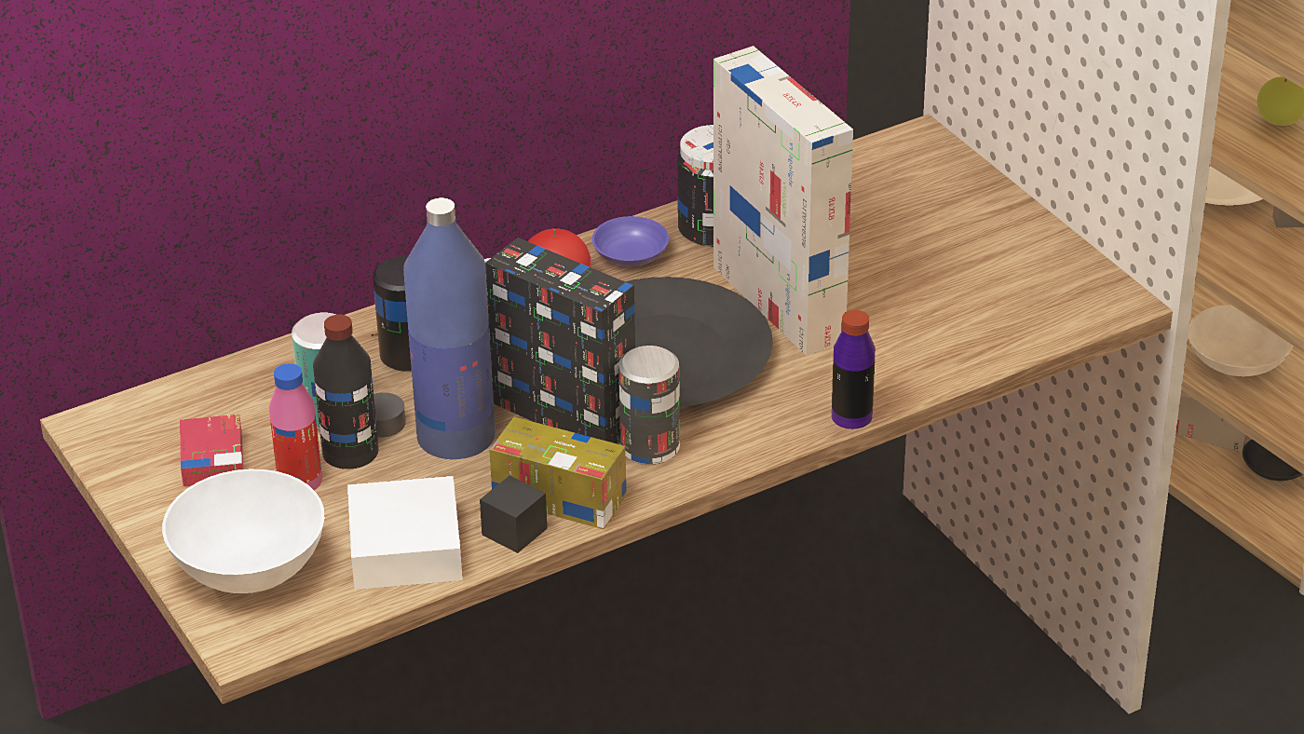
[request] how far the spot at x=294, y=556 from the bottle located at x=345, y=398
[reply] 0.22 m
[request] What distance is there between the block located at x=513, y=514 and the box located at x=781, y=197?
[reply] 0.51 m
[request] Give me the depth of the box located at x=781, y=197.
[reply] 3.27 m
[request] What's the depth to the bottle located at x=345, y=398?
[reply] 3.13 m
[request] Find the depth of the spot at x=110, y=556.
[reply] 3.73 m
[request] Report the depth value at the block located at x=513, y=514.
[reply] 3.05 m
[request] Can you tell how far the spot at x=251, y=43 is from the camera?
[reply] 3.42 m
